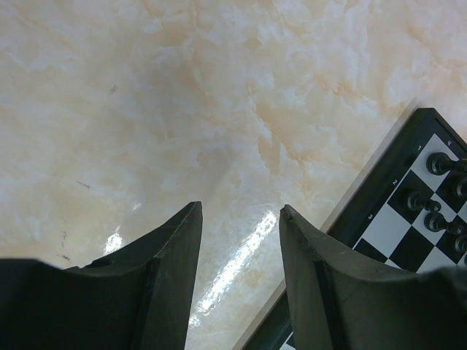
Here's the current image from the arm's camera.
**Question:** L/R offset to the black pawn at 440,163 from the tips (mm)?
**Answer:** Roughly 149 millimetres right for the black pawn at 440,163.

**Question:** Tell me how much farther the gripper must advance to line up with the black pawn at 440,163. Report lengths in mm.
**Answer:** Approx. 61 millimetres.

